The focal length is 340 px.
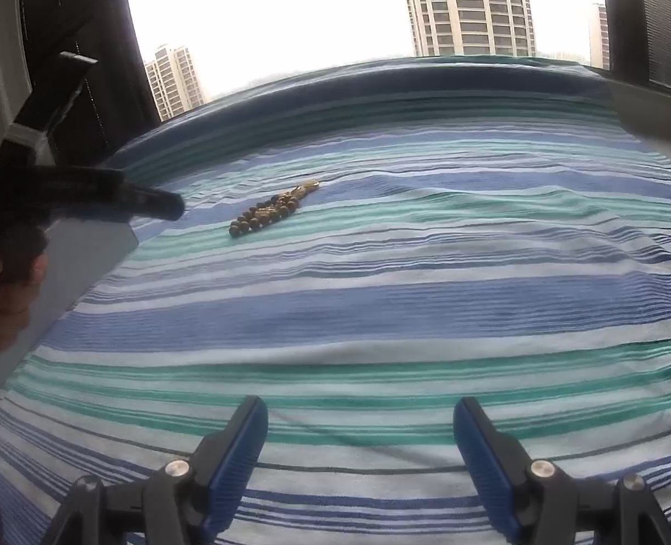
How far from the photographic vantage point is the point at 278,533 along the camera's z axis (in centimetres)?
11.0

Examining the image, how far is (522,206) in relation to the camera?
0.912 feet

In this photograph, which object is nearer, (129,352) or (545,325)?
(545,325)

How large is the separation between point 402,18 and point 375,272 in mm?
774

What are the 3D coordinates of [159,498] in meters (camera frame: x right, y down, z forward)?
(-0.042, 0.050, 0.057)

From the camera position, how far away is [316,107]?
636mm

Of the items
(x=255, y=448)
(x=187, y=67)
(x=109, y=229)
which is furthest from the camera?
(x=187, y=67)

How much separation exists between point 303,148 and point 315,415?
0.53m

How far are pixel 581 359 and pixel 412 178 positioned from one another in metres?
0.28

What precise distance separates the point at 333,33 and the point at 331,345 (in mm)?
825

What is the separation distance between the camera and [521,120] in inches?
21.80

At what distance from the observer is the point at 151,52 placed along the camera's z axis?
0.71 meters

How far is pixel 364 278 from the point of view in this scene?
0.24 m

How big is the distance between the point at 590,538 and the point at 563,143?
53.3cm

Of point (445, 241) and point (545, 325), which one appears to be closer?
point (545, 325)

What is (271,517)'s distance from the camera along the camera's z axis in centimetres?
11.7

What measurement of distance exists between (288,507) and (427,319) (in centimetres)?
12.9

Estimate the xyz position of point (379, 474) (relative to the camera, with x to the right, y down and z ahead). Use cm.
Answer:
(1.7, 8.6, 12.5)

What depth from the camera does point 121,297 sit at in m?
0.31

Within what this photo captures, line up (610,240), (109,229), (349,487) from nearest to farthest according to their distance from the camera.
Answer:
(349,487) < (610,240) < (109,229)

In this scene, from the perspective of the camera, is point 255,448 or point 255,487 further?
point 255,487

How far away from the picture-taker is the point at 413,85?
0.59 m

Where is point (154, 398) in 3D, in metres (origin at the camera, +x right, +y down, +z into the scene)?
(-0.119, 0.078, 0.186)
